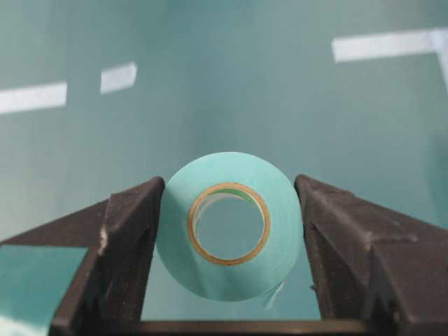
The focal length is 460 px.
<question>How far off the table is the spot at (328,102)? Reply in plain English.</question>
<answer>It's 0.0 centimetres up.</answer>
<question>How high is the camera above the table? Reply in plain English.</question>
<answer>The camera is at 26.8 centimetres.</answer>
